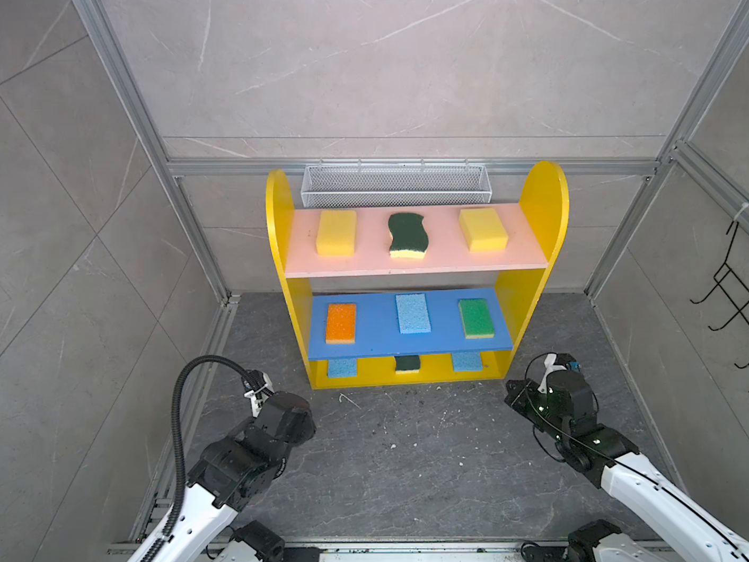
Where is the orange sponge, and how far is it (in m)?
(341, 318), 0.956 m
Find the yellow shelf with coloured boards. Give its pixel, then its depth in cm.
(423, 294), 100.6 cm
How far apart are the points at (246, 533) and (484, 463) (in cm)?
51.6
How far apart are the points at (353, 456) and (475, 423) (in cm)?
30.6
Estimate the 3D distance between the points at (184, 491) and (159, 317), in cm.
60.8
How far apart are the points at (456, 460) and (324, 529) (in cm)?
32.2
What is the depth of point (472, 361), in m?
1.03
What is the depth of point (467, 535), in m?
0.79
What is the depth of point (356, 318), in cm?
96.8
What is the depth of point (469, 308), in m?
0.97
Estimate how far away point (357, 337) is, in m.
0.94
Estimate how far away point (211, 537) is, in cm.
47.0
